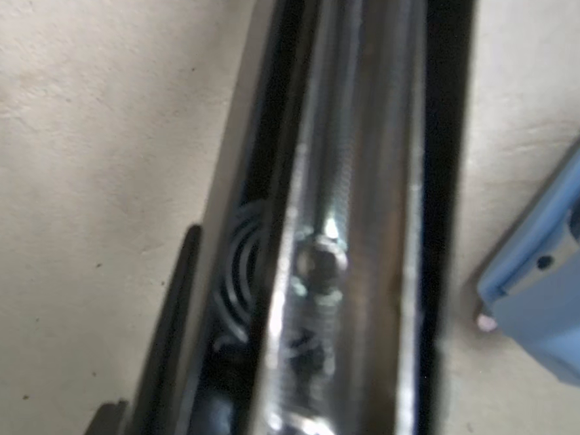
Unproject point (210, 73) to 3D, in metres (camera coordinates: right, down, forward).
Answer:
(-0.019, -0.032, 0.101)

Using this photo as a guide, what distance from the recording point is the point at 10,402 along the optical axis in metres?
0.12

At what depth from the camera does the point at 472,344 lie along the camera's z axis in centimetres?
13.8

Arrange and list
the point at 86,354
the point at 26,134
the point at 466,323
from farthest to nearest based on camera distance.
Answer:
the point at 466,323 → the point at 86,354 → the point at 26,134

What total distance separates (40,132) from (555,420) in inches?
6.24

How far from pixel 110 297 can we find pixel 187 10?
0.07m

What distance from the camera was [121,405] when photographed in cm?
8.7

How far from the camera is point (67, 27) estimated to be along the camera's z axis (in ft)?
0.30

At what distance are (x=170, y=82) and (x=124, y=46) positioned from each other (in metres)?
0.01

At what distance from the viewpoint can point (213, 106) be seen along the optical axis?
104 millimetres

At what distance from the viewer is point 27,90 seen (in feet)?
0.30

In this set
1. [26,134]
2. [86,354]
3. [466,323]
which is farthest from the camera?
[466,323]

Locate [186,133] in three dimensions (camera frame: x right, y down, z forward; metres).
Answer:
(-0.026, -0.019, 0.104)

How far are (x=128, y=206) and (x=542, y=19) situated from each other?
0.349 ft

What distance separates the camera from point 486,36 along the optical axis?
113 mm

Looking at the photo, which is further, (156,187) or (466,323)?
(466,323)

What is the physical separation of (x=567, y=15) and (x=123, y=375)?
0.14m

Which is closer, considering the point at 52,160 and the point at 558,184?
the point at 52,160

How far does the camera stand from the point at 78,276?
0.11 m

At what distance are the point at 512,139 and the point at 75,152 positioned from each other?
0.11m

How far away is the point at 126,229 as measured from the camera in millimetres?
108

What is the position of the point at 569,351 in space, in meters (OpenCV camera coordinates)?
(0.055, 0.025, 0.110)
